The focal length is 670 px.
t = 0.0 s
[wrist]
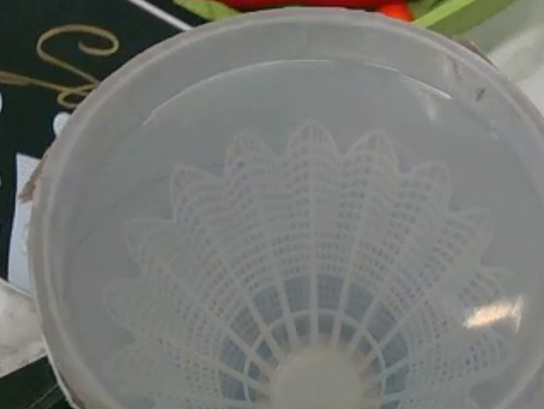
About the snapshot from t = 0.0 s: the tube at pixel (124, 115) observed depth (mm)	102
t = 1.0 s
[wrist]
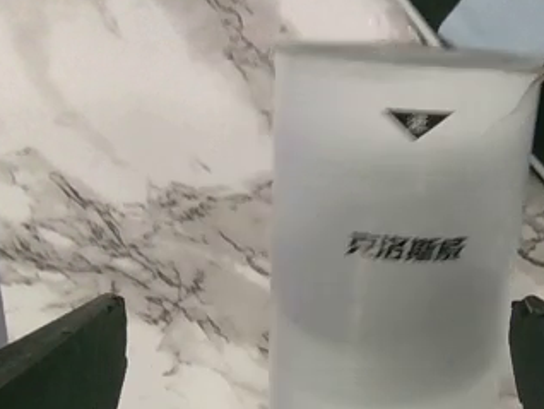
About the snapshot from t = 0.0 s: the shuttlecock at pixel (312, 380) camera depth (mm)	99
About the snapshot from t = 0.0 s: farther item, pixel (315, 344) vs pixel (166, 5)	pixel (166, 5)
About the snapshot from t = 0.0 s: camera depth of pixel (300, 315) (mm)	101
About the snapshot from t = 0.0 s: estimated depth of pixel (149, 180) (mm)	104
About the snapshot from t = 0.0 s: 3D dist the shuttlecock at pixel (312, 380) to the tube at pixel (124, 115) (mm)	48
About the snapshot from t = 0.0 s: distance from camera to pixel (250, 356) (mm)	102
